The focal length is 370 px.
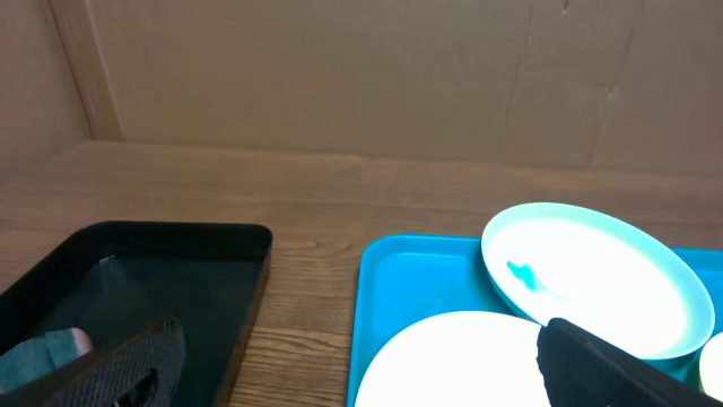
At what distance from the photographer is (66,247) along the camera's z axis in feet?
1.05

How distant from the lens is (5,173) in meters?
0.55

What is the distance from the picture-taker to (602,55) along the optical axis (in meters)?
0.53

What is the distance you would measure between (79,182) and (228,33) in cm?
31.2

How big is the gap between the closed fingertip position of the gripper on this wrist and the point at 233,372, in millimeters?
194

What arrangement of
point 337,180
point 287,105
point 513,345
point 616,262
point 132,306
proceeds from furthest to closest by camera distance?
point 287,105, point 337,180, point 616,262, point 132,306, point 513,345

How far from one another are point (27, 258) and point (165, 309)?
0.19 metres

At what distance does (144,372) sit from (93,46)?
728 millimetres

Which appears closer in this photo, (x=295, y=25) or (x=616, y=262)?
(x=616, y=262)

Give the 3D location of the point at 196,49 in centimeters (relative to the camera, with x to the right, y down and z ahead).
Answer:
(-26.9, -25.0, 58.6)

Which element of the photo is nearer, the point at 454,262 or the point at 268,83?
the point at 454,262

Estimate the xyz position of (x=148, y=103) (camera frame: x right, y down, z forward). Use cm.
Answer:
(-37.8, -17.8, 64.1)

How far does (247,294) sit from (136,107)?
50.4cm

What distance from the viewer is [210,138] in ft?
2.16

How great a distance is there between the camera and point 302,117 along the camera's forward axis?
0.62 m

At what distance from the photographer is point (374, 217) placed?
45.5cm

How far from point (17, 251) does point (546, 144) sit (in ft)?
2.33

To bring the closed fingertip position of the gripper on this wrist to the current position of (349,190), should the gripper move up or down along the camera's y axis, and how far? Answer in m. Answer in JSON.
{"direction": "up", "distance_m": 0.053}

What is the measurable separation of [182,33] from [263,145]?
213 millimetres

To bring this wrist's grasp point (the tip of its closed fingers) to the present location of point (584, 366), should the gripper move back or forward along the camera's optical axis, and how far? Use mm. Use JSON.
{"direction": "back", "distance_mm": 18}

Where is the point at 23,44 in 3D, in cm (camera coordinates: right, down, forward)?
(-52.2, -24.6, 55.9)

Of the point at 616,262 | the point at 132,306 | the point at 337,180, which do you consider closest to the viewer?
the point at 132,306

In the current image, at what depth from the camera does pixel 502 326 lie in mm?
283

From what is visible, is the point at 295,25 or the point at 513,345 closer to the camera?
the point at 513,345

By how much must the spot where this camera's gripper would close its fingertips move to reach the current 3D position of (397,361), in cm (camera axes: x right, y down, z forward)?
(2.5, 7.9, 16.8)

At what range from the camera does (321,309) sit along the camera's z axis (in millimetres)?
323

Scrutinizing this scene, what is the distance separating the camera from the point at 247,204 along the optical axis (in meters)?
0.48
